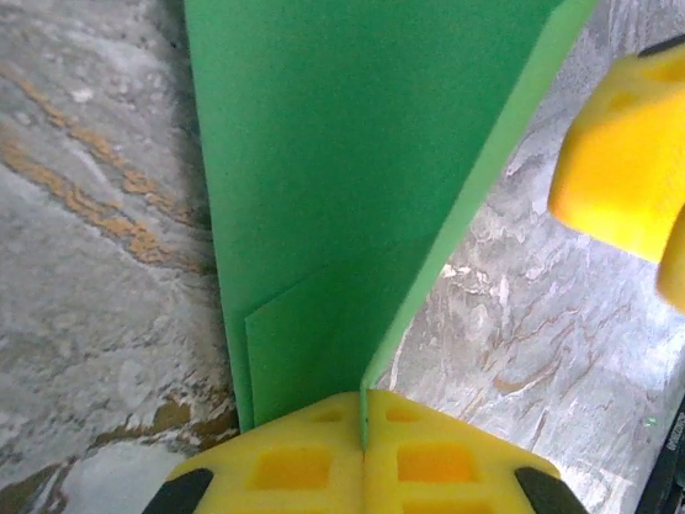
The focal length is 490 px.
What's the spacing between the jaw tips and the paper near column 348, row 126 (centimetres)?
Around 5.5 centimetres to the paper near column 348, row 126.
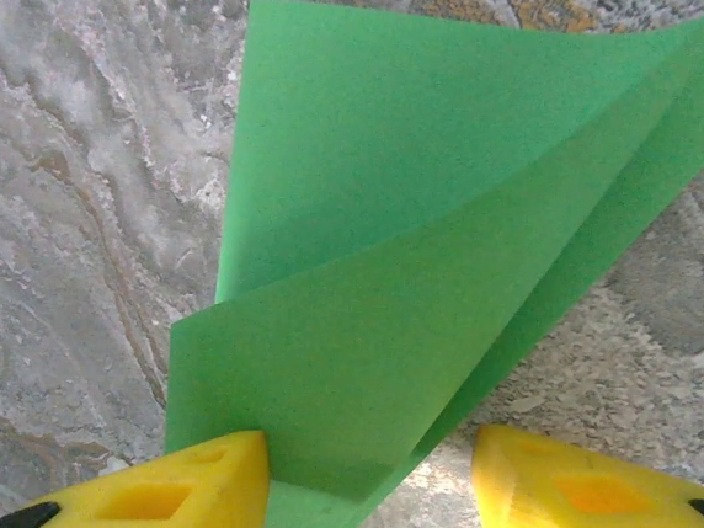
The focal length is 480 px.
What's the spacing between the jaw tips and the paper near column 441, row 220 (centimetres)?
Around 4.7 centimetres to the paper near column 441, row 220.
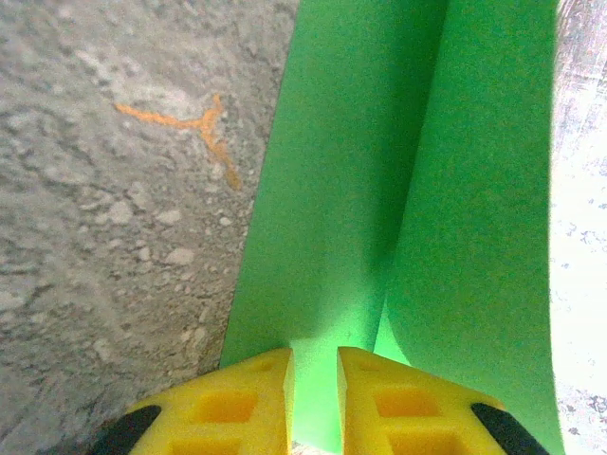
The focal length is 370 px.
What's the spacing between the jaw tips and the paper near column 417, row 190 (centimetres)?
Around 5.2 centimetres to the paper near column 417, row 190.
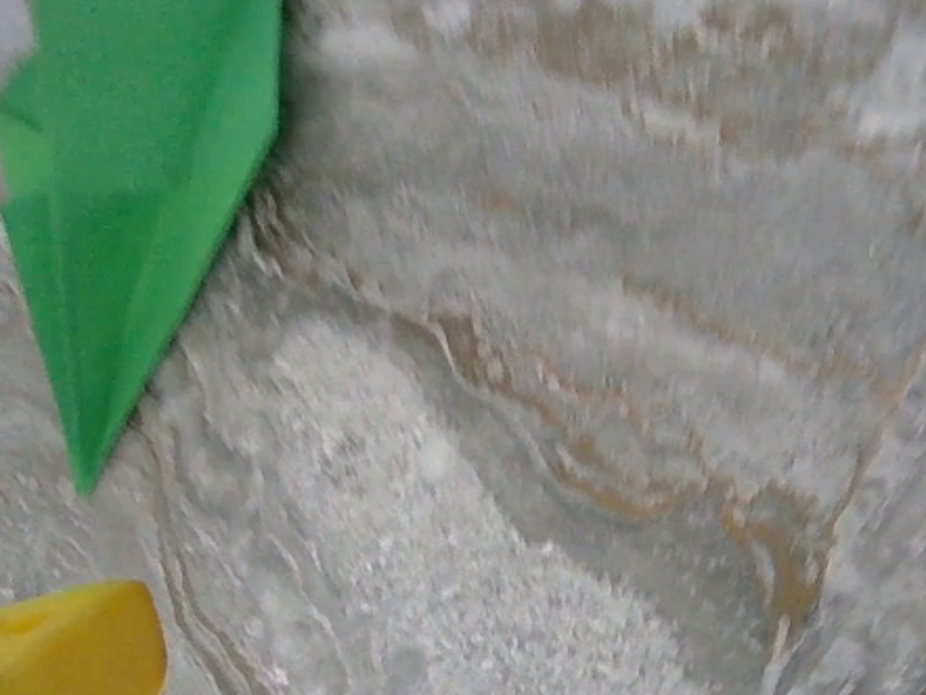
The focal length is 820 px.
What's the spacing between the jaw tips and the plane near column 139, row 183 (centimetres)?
Around 23.2 centimetres to the plane near column 139, row 183.
